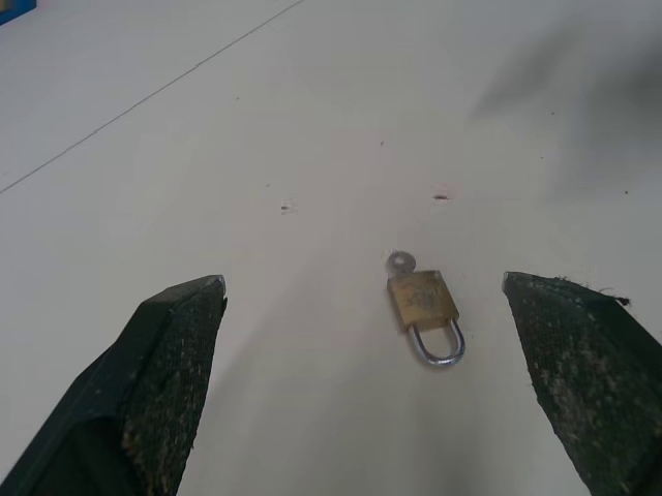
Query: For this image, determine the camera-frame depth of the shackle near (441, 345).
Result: Approx. 16.1 centimeters.
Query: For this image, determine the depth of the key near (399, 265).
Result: Approx. 18.8 centimeters.
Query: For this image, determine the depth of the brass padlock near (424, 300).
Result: Approx. 16.8 centimeters.
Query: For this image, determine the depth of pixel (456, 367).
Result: Approx. 15.4 centimeters.
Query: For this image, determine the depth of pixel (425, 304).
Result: Approx. 16.7 centimeters.
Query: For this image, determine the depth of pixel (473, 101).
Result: Approx. 25.8 centimeters.
